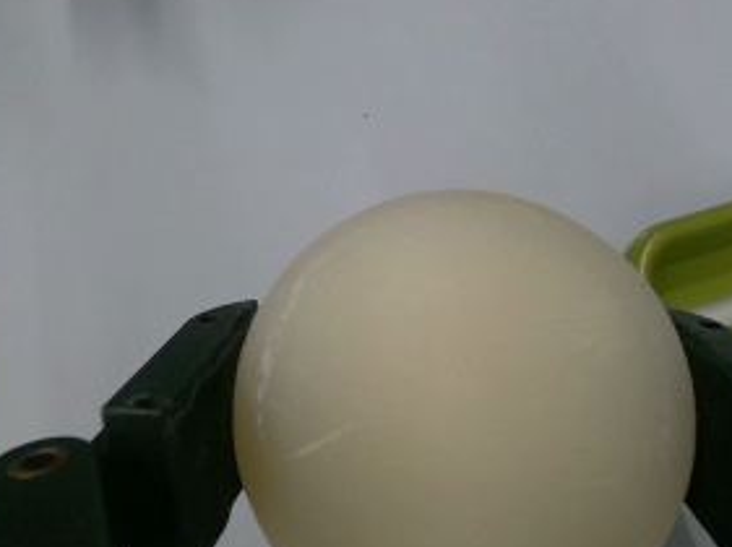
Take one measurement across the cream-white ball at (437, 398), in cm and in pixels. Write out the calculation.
Actual size ≈ 6.2 cm
Edges: (235, 398), (691, 398)
Apparent size = 691 - 235 = 456 px
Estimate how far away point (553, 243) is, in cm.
7.7
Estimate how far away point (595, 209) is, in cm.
21.4
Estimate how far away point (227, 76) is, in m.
0.24
